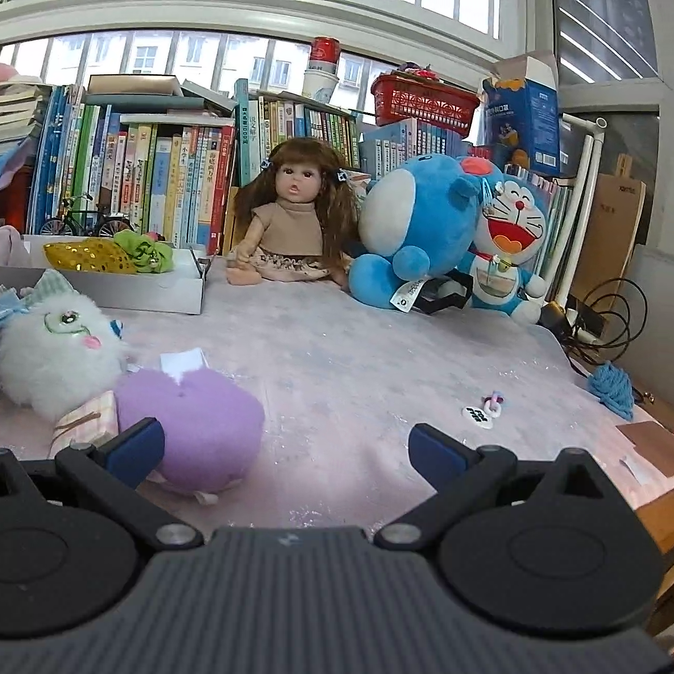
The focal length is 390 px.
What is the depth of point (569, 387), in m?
0.335
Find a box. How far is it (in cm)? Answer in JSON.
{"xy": [520, 113], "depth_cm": 60.1}
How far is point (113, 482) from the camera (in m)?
0.076
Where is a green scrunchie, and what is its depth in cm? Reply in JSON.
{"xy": [152, 256], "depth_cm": 46.6}
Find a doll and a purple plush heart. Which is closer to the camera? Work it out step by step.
Doll: at (298, 209), depth ≈ 55.0 cm
Purple plush heart: at (212, 422), depth ≈ 16.2 cm
Compare the depths: 16.2 < 55.0
Answer: purple plush heart
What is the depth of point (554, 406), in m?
0.291
